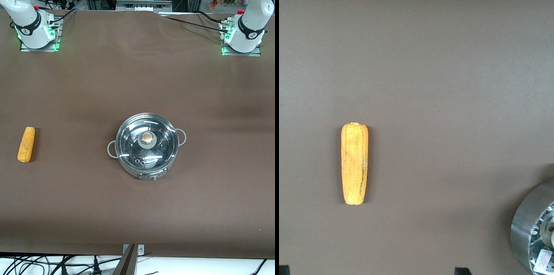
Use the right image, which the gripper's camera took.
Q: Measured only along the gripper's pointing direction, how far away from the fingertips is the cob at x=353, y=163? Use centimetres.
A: Roughly 35.3 cm.
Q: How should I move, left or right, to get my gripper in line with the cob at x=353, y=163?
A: My answer: left.
